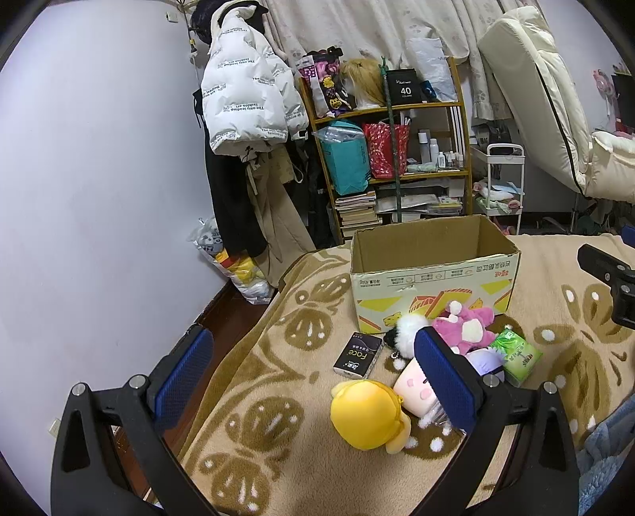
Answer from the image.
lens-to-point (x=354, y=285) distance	0.310 metres
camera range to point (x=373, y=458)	0.197 metres
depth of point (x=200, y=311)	1.100 metres
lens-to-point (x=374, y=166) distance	1.005 metres
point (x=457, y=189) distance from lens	1.012 metres
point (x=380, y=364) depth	0.303 metres
